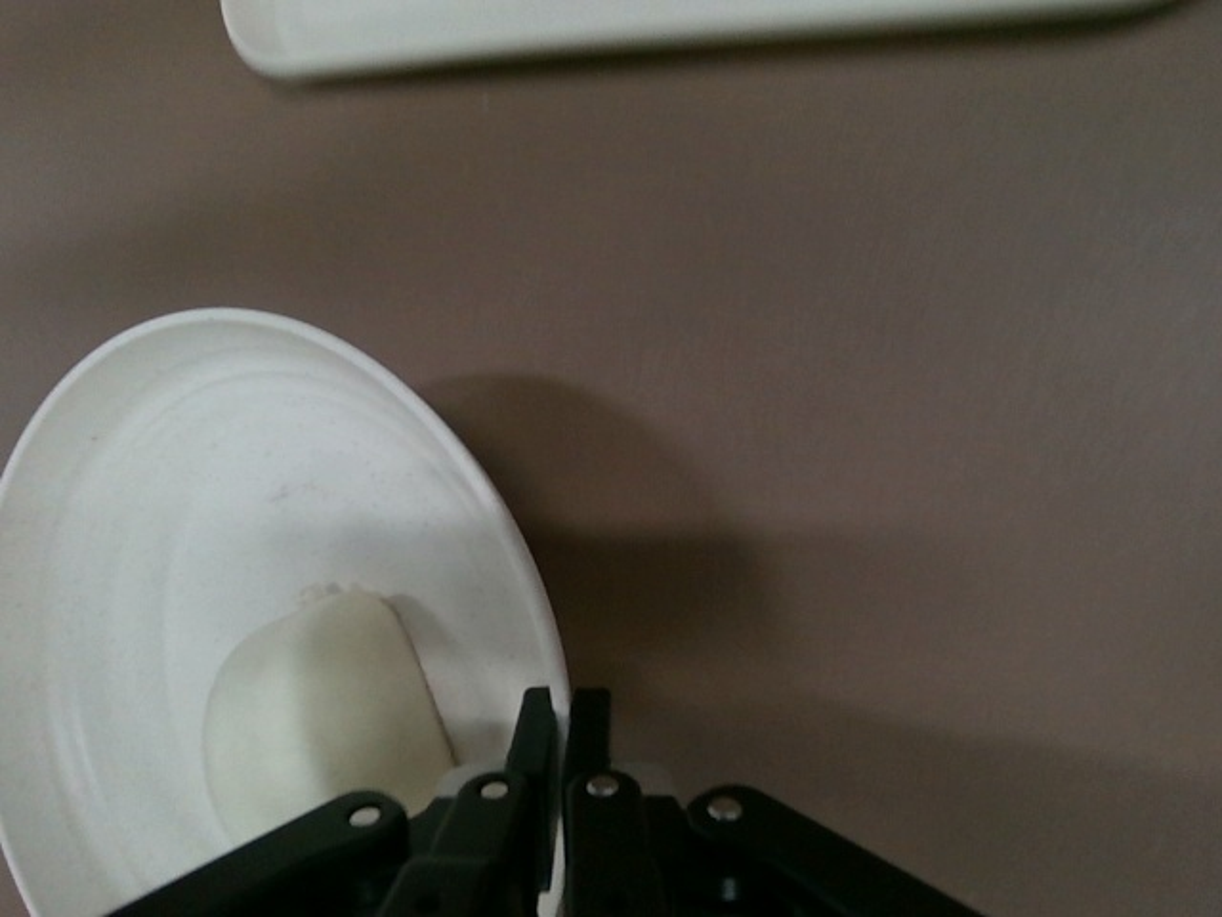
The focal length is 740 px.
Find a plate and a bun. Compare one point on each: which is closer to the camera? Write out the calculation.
Plate: at (174, 497), depth ≈ 21.4 cm
Bun: at (316, 717), depth ≈ 17.5 cm
Depths: 17.5 < 21.4
Closer: bun
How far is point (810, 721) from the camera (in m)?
0.187
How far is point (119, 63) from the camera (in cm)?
28.6
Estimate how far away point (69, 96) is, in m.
0.297
